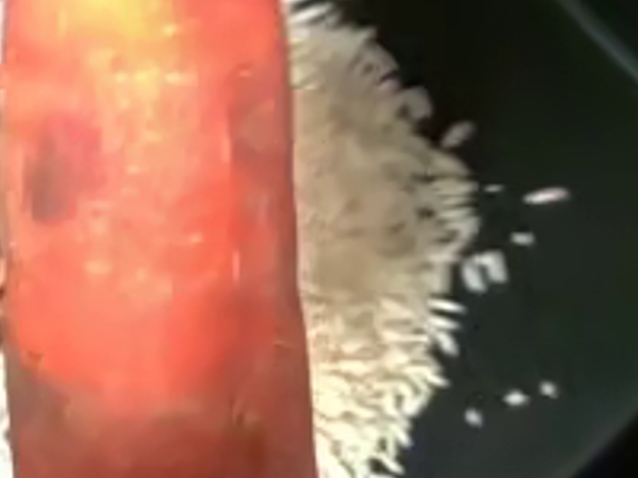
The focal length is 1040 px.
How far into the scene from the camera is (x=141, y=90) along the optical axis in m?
0.073

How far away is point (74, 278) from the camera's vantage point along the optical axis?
0.242ft

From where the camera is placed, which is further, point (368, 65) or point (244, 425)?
point (368, 65)

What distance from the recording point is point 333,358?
0.204 meters

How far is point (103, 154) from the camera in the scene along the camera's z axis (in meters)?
0.073

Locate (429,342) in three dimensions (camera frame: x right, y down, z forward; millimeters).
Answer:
(21, 20, 208)

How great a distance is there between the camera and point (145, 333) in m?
0.073

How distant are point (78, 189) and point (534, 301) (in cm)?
15.0

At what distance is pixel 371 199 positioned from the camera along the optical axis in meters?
0.201

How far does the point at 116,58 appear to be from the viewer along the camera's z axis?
7.3 cm

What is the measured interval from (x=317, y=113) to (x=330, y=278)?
0.032m

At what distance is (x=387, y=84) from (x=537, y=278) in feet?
0.159

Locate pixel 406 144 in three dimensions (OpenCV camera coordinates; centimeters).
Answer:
(1.6, -1.8, 20.1)

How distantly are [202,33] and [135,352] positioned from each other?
24 millimetres

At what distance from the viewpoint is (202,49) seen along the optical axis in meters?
0.075
